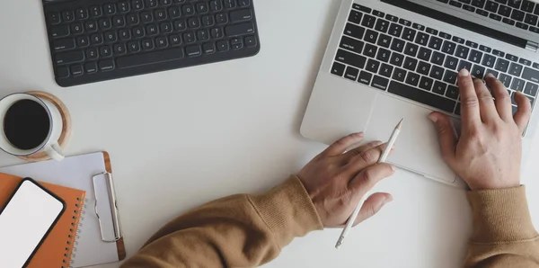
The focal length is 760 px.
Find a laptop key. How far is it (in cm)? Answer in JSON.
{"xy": [421, 96], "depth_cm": 100.9}
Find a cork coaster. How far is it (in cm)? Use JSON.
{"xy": [64, 124], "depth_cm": 100.6}
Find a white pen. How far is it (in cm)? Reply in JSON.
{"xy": [367, 193], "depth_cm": 101.6}
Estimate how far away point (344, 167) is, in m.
1.009
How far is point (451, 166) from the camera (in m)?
1.010
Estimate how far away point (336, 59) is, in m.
1.012
